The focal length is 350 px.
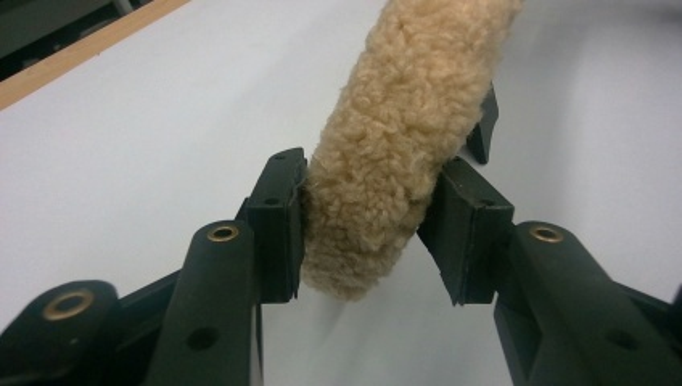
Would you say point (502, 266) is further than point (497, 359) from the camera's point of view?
No

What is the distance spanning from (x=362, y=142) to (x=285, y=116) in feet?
0.588

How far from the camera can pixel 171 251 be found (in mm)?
187

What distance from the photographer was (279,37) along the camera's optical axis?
13.88 inches

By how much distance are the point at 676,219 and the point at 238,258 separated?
0.718 ft

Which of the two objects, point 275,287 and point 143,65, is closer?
point 275,287

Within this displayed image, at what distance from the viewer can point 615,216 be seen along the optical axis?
18.0 centimetres

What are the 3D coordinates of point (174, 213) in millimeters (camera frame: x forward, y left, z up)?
(205, 97, -12)

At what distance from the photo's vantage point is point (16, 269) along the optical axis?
0.188 meters

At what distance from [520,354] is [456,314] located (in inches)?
3.68

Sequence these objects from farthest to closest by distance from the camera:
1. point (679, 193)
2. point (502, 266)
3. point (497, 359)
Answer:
point (679, 193) → point (497, 359) → point (502, 266)

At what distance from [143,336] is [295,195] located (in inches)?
1.70

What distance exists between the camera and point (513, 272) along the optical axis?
0.072 meters

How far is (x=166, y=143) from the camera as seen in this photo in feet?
0.819

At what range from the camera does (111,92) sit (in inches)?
11.99

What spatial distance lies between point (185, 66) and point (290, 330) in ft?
0.907

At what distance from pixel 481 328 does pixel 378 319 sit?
4.4cm

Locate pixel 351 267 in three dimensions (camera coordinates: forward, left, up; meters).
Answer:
(0.103, -0.004, -0.022)

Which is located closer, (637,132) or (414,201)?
(414,201)

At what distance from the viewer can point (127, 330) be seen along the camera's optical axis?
62 millimetres

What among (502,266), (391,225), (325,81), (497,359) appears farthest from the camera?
(325,81)

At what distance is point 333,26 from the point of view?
36.0 cm

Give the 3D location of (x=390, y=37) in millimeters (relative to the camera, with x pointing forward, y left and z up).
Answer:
(94, -14, 42)
